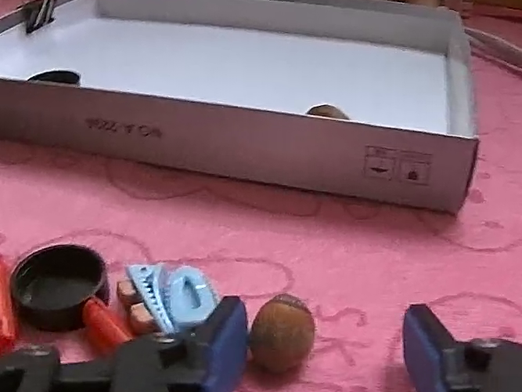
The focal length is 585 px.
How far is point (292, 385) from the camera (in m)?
0.16
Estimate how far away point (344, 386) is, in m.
0.16
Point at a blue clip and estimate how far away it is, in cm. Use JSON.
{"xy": [173, 292], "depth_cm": 17.3}
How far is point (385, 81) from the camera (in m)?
0.38
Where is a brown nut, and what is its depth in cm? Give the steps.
Pixel: (281, 332)
Edge pixels: (271, 375), (293, 296)
Size in the image = sqrt((293 - 271)**2 + (375 - 296)**2) = 82 px
Physical size ~ 2.5 cm
Distance from the camera = focal length * physical size / size in the image = 585 * 2.5 / 82 = 17.8 cm
